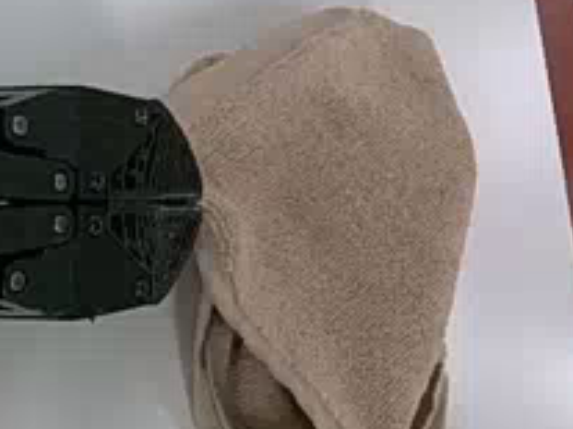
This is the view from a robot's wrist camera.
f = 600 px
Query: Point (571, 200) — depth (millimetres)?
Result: 2639 millimetres
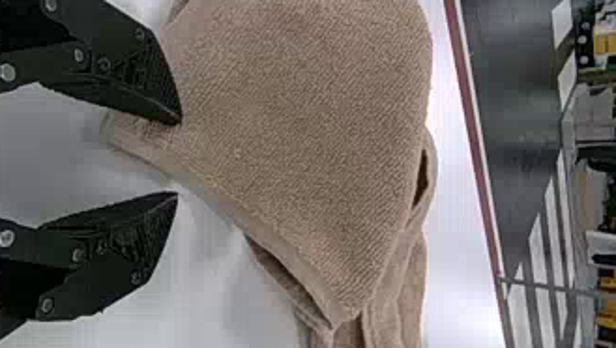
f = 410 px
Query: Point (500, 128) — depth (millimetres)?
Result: 3455 millimetres
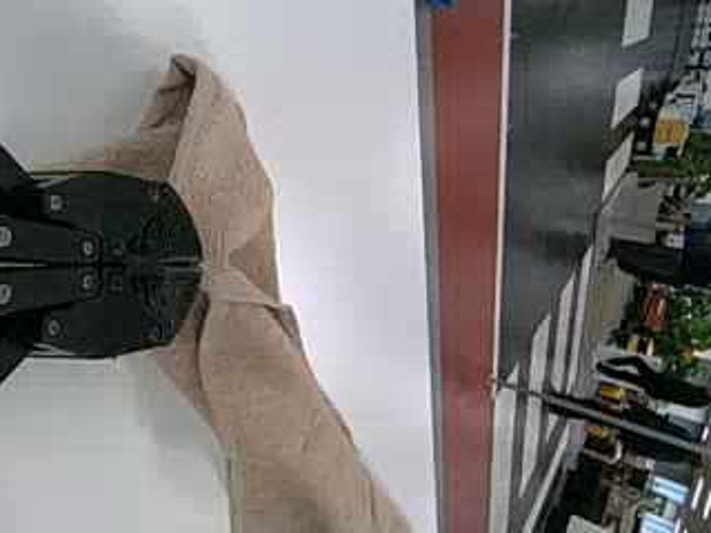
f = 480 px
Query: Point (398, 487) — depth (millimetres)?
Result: 650 millimetres
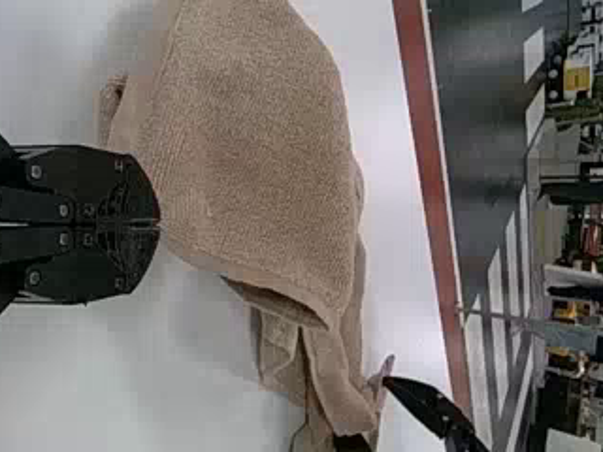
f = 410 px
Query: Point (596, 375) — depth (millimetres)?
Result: 8658 millimetres
